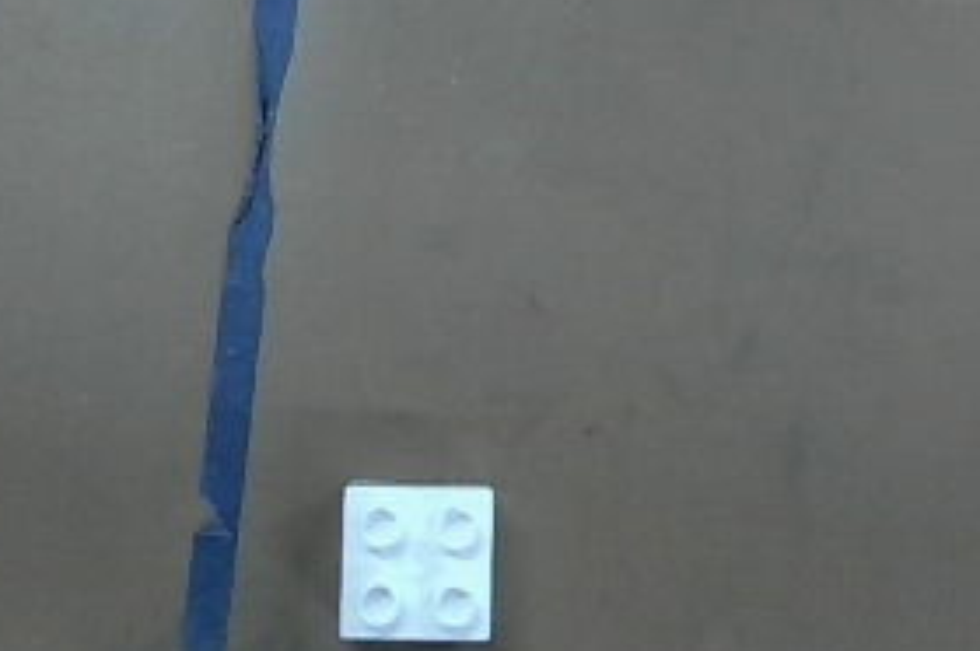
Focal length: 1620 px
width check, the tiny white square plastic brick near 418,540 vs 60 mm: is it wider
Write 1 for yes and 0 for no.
0
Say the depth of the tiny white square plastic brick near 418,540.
342 mm
